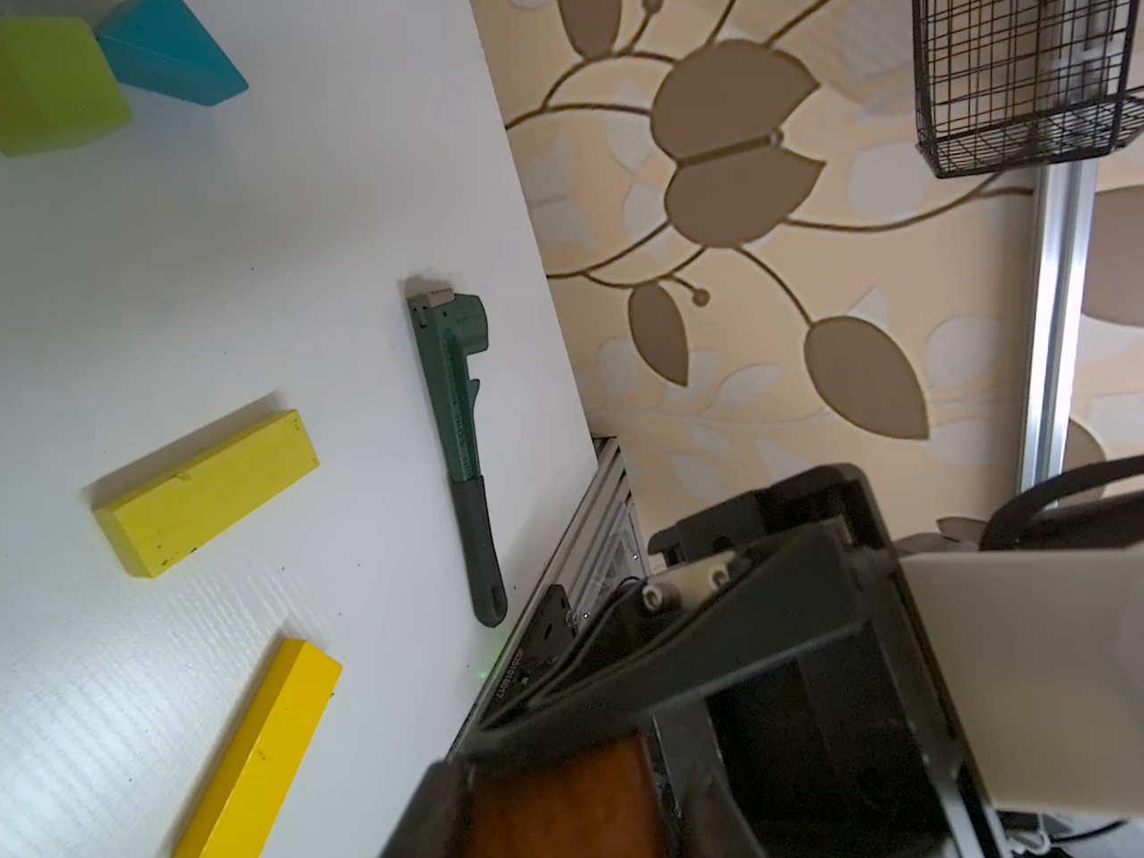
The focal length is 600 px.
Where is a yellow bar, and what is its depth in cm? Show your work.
Pixel: (230, 826)
Opposite edges: (228, 746), (292, 779)
Size in the image = √((292 - 228)² + (779 - 746)²) = 72 px
Actual size ≈ 3.2 cm
Depth = focal length · actual size / size in the image = 600 · 3.2 / 72 = 26.7 cm
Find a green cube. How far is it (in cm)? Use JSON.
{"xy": [35, 73], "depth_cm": 18.7}
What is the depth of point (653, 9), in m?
0.485
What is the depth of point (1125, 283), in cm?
46.7
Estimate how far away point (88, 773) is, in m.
0.212
